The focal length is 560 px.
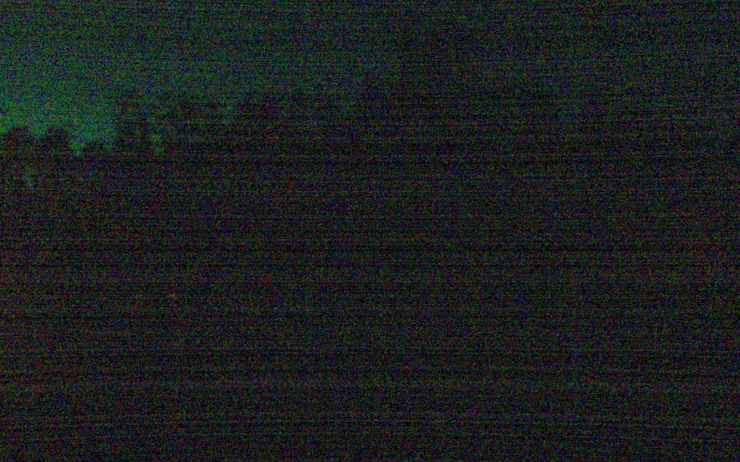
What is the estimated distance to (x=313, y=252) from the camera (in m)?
52.2

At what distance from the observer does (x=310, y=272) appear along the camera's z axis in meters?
31.2

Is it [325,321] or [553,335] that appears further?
[325,321]

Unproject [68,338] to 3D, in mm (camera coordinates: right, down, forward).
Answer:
(-6949, 2387, 12530)

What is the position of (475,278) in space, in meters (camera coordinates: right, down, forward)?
(3.64, 1.60, 19.57)

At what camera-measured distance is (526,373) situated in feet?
28.0

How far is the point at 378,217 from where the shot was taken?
5475 cm

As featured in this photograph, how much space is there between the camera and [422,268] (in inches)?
908

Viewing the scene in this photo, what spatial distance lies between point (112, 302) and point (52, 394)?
14125mm

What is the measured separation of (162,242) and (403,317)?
52215mm

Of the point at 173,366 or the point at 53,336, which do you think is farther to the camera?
the point at 53,336

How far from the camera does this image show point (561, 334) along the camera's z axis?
490 inches

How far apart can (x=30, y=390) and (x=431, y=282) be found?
50.7ft

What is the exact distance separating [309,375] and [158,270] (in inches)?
2592

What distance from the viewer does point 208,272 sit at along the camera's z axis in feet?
196

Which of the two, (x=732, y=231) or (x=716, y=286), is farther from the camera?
(x=732, y=231)

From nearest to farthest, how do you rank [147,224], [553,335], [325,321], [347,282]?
1. [553,335]
2. [325,321]
3. [347,282]
4. [147,224]

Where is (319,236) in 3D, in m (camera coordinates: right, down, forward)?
(-4.97, 0.48, 54.48)

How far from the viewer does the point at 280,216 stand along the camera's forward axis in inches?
2392

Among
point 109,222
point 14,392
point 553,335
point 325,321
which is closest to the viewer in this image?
point 14,392

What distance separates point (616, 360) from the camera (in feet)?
33.0

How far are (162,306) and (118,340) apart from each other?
754 cm

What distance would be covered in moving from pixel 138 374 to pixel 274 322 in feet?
27.5
